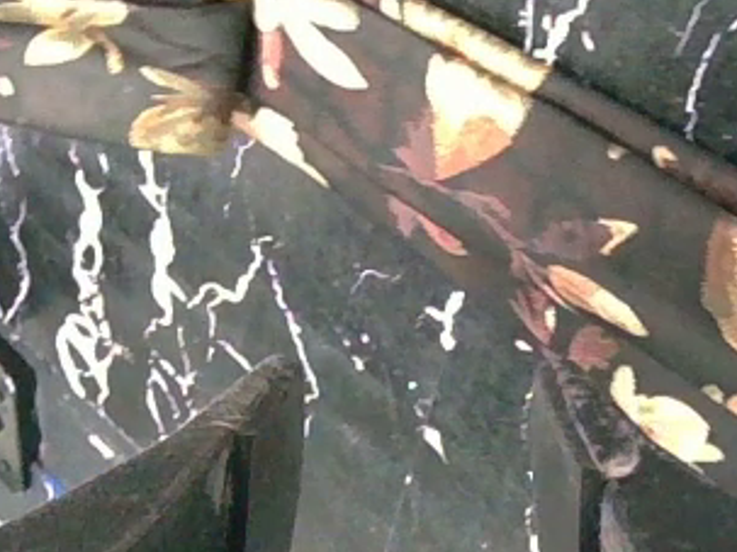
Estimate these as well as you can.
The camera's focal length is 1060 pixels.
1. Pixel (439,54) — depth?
19.6 cm.
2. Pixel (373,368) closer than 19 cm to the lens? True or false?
False
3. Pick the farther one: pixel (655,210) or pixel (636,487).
Looks like pixel (655,210).
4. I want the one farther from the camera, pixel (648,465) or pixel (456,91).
Probably pixel (456,91).
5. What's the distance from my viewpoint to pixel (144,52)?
I'd estimate 20.8 cm.
